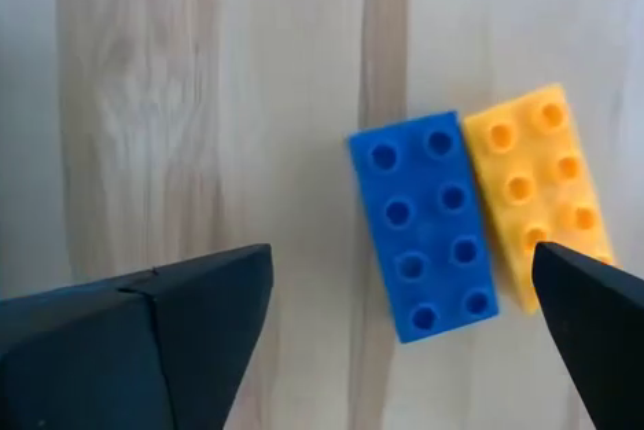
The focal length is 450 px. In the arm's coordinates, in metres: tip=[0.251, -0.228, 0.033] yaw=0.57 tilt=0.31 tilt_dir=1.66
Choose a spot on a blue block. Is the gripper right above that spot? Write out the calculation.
Blue block: pixel (422, 223)
Spot straight below the gripper: (393, 252)
Gap right in the image ~ 0.008 m
Gap up in the image ~ 0.007 m
Image right, in the arm's axes = (cos(yaw), sin(yaw)) = (cos(0.57), sin(0.57)) = (0.842, 0.540)
Image up, in the arm's axes = (-sin(yaw), cos(yaw)) = (-0.540, 0.842)
Move = gap right * image right + gap up * image up = 0.008 * (0.842, 0.540) + 0.007 * (-0.540, 0.842) = (0.003, 0.010) m
New position = tip + move = (0.251, -0.228) + (0.003, 0.010) = (0.254, -0.218) m
Length of the move = sqrt(0.003**2 + 0.010**2) = 0.010 m
Lined up (within 0.02 m)? 0.010 < 0.02, so yes
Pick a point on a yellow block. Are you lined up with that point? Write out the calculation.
Yellow block: pixel (541, 190)
Spot straight below the gripper: (393, 252)
Gap right in the image ~ 0.044 m
Gap up in the image ~ 0.016 m
Image right, in the arm's axes = (cos(yaw), sin(yaw)) = (cos(0.57), sin(0.57)) = (0.842, 0.540)
Image up, in the arm's axes = (-sin(yaw), cos(yaw)) = (-0.540, 0.842)
Move = gap right * image right + gap up * image up = 0.044 * (0.842, 0.540) + 0.016 * (-0.540, 0.842) = (0.028, 0.037) m
New position = tip + move = (0.251, -0.228) + (0.028, 0.037) = (0.279, -0.191) m
Length of the move = sqrt(0.028**2 + 0.037**2) = 0.046 m
Lined up (within 0.02 m)? 0.046 >= 0.02, so no
